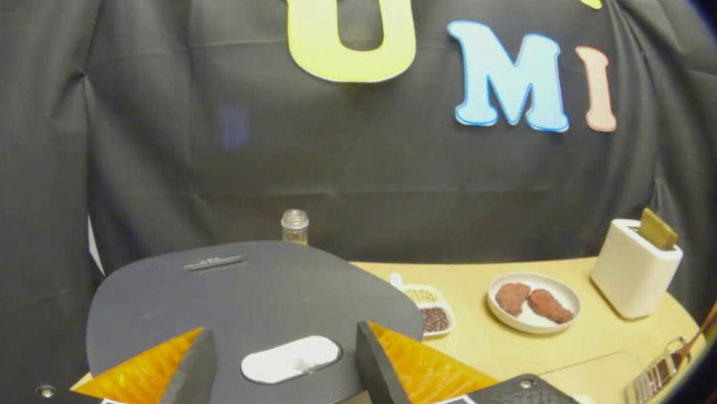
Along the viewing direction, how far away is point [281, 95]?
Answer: 67.1 centimetres from the camera.
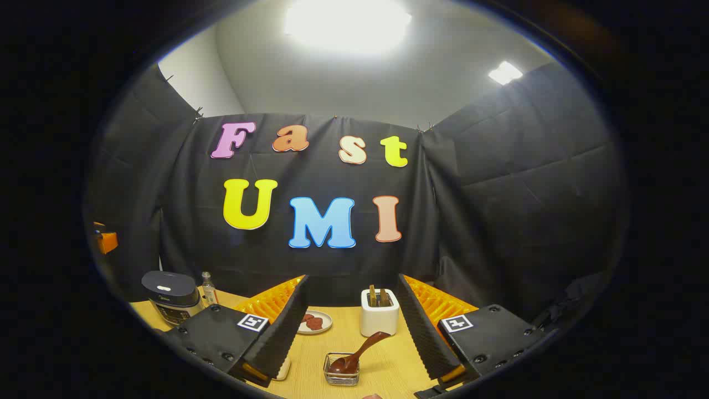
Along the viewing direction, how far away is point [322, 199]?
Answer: 104.1 centimetres from the camera.
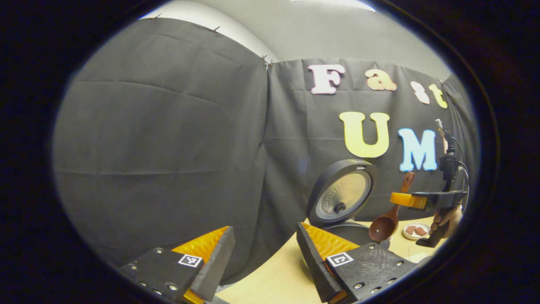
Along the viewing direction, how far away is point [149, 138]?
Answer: 42.5 centimetres from the camera.
